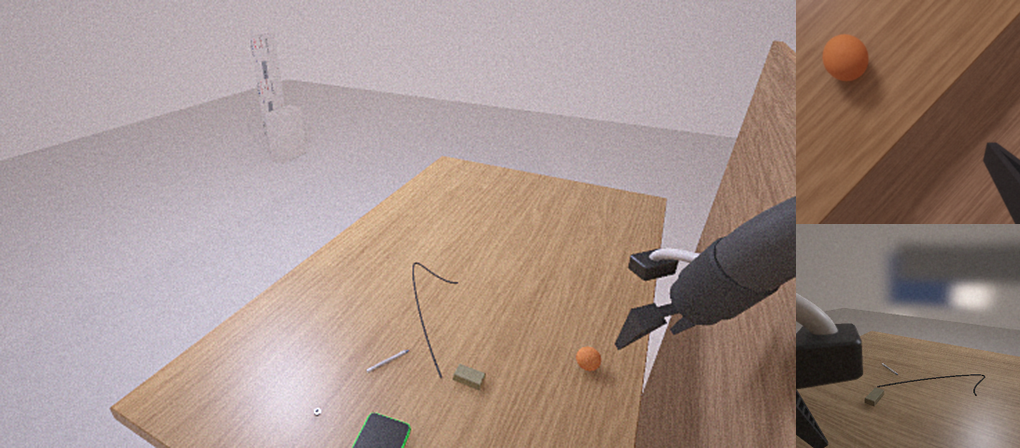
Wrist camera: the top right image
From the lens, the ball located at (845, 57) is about 18.1 centimetres away.
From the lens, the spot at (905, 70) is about 22.8 centimetres away.
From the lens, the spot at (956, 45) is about 23.6 centimetres away.
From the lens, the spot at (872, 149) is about 22.4 centimetres away.
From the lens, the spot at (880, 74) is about 22.4 centimetres away.
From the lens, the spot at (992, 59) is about 70.7 centimetres away.
